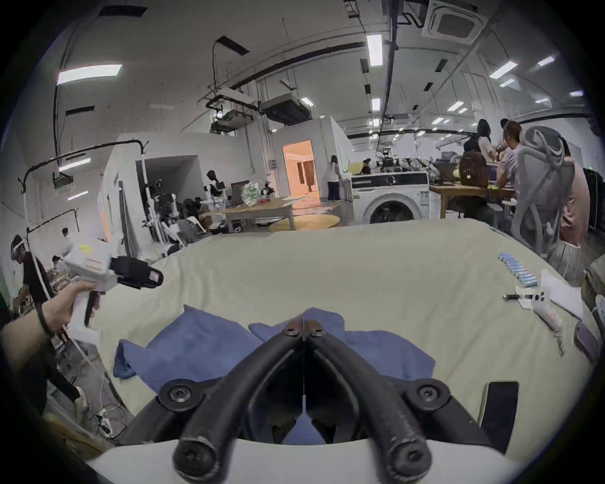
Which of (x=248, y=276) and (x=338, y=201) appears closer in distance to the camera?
(x=248, y=276)

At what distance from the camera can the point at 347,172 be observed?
20.158 feet

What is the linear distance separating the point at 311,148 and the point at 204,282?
610.9cm

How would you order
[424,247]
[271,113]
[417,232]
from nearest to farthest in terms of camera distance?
[424,247] → [417,232] → [271,113]

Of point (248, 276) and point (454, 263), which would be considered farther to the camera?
point (248, 276)

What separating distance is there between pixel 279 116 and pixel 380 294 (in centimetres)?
591.9

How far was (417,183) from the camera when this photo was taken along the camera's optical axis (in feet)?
3.42

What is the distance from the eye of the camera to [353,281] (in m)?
0.47

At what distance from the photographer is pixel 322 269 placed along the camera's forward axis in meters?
0.57

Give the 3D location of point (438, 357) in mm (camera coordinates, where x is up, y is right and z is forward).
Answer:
(-185, 217, 191)

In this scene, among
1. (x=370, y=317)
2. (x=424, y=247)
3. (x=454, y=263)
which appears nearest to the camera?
(x=370, y=317)

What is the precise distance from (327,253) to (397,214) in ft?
2.91

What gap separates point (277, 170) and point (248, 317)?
6.52m

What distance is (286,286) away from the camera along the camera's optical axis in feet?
1.65

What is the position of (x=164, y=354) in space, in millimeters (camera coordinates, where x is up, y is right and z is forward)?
(-245, -304, 264)

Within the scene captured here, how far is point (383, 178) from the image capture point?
3.679 feet

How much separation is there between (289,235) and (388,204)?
0.77 meters

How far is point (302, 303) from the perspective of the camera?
416 mm

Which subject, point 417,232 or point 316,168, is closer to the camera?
point 417,232

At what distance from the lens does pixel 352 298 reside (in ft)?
1.31

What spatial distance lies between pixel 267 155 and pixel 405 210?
18.874 ft

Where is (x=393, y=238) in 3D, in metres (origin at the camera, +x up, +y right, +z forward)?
(0.017, 0.392, 0.713)

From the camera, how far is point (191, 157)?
407.1cm
